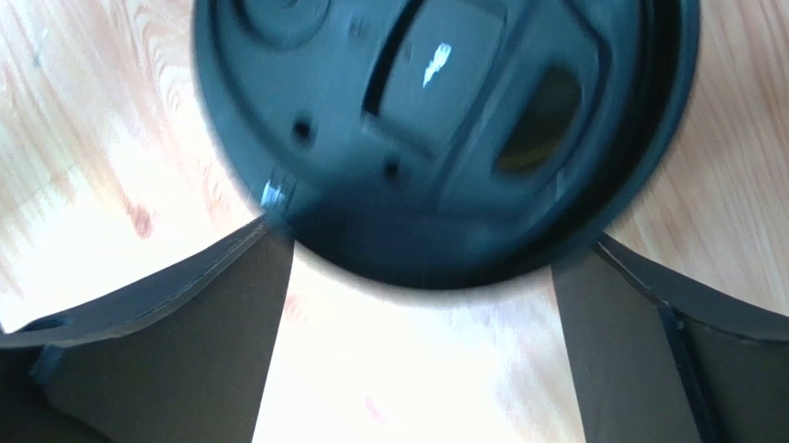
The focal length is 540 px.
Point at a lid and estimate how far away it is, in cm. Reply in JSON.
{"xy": [444, 55], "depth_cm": 7.9}
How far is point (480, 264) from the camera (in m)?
0.081
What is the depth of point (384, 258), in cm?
8.7
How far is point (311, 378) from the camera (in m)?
0.217
